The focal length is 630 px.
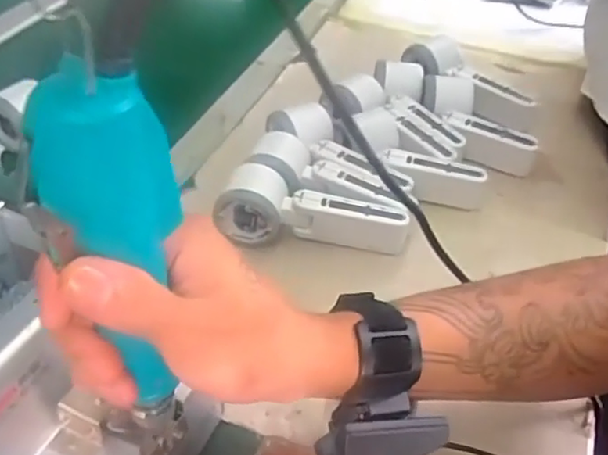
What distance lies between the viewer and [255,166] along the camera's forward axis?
56.4 centimetres

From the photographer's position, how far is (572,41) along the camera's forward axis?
0.84 meters

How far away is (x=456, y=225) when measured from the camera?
0.59m

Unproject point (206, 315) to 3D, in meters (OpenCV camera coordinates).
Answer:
(-0.040, 0.036, 0.259)

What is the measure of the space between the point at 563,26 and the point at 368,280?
21.53 inches

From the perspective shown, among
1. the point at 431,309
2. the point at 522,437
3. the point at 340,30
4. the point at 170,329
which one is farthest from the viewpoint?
the point at 340,30

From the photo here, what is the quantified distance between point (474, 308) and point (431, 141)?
1.010 ft

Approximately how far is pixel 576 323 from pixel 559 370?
29mm

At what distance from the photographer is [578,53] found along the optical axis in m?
0.81

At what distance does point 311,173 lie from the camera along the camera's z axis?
0.59 metres

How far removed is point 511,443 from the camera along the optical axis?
0.42m

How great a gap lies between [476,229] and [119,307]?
1.380 feet

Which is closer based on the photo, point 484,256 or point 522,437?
point 522,437

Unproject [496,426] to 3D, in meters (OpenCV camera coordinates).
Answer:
(0.137, 0.142, 0.433)

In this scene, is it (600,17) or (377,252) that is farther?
(600,17)

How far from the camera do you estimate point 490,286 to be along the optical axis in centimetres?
35.9

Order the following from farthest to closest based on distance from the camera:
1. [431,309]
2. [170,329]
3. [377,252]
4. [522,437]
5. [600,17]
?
[600,17] > [377,252] > [522,437] > [431,309] > [170,329]

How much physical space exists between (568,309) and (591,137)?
405mm

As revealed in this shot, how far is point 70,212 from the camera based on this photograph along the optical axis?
0.725ft

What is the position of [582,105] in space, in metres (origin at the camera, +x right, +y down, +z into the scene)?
(0.324, -0.142, 0.718)

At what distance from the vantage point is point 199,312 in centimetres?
25.7

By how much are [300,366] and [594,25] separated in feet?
1.74

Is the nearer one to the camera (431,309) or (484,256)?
(431,309)
